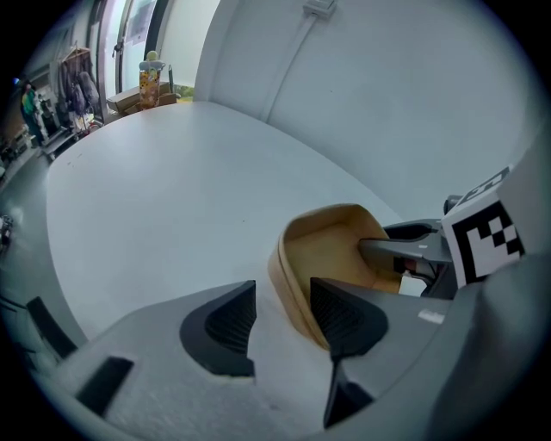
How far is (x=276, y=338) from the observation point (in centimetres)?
10.4

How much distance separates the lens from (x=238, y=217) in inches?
6.49

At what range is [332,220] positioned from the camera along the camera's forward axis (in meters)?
0.142

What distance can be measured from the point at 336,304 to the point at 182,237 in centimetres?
15.4

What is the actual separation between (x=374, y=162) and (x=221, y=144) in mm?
535

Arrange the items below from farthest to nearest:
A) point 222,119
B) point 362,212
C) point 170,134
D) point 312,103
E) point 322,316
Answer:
point 312,103 → point 222,119 → point 170,134 → point 362,212 → point 322,316

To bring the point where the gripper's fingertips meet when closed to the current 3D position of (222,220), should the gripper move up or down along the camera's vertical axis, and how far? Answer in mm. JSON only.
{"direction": "up", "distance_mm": 51}

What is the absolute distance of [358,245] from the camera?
0.143 m

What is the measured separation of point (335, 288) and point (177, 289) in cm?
13.7

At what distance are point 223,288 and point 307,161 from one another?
1.176ft

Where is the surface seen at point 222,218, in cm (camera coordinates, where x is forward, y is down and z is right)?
(15.6, -0.1, -6.9)

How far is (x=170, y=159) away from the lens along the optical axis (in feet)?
0.559

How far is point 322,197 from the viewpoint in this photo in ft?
0.865

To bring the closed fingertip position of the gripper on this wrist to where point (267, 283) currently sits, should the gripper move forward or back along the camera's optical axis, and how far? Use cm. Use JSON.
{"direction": "forward", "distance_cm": 2.4}

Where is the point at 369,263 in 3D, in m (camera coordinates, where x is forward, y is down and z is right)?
(0.137, 0.056, 0.115)

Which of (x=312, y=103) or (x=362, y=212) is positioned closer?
(x=362, y=212)

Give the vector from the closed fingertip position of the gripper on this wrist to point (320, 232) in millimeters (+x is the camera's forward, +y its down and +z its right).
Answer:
(32, -38, 41)

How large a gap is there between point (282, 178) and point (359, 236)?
0.169 metres

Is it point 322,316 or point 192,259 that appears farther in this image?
point 192,259

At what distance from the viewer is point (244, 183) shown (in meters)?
0.201

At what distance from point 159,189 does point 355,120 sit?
578 mm

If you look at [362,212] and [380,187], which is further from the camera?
[380,187]

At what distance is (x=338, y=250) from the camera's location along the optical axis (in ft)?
0.463

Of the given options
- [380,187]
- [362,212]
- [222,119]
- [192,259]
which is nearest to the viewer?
[192,259]

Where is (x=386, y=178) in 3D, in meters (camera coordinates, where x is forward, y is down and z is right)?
(0.436, -0.168, 0.453)

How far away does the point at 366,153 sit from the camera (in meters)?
0.413

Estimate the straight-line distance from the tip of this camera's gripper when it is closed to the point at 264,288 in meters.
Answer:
0.036
